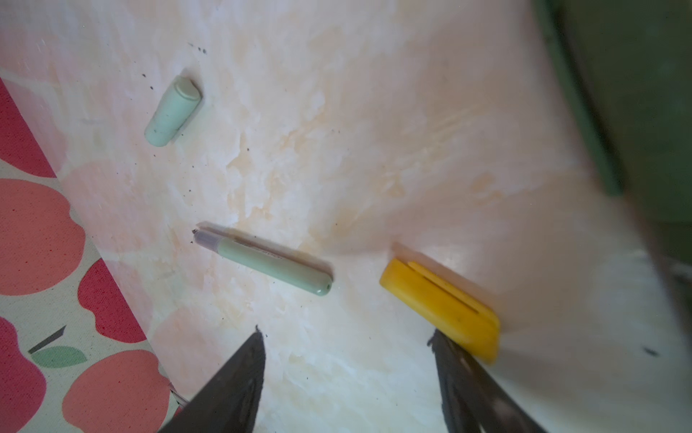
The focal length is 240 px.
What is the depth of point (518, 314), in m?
0.076
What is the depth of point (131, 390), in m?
0.476
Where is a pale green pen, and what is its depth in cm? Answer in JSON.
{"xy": [269, 262], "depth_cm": 12.9}
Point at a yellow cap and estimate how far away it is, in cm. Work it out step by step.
Location: (442, 307)
Edges: (432, 324), (458, 289)
Size in the image = sqrt((458 - 432)**2 + (324 - 289)**2) = 44 px
Physical size ~ 1.5 cm
Distance = focal length * physical size / size in the image = 240 * 1.5 / 44 = 8.2 cm
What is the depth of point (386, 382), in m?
0.123
